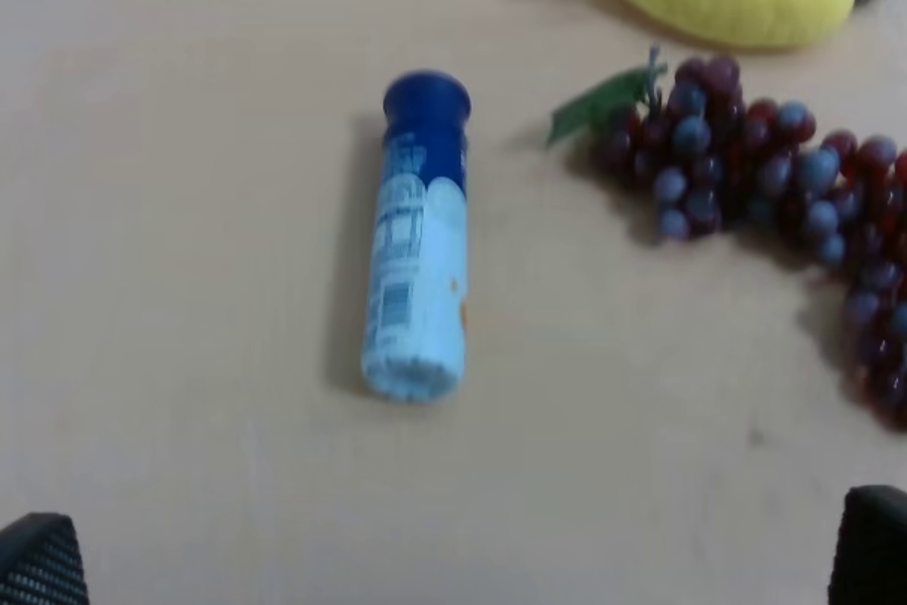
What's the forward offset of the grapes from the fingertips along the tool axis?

13.9 in

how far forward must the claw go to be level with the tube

11.9 in

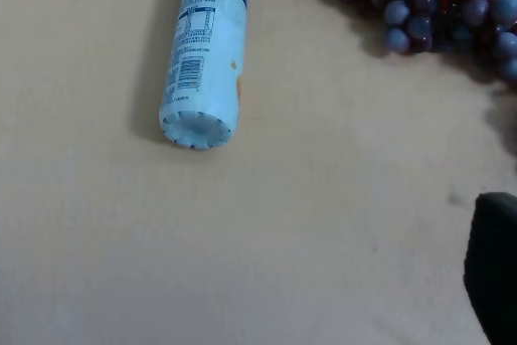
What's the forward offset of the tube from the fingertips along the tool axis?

10.5 in

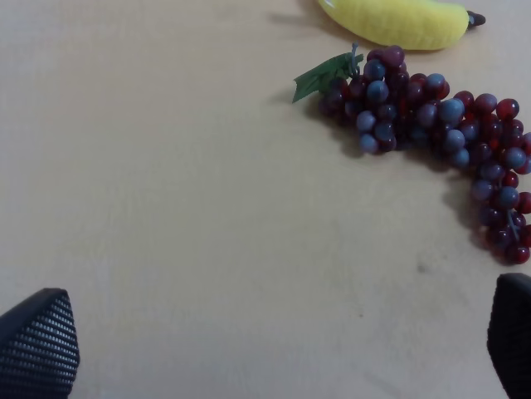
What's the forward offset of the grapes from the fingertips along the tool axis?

12.5 in

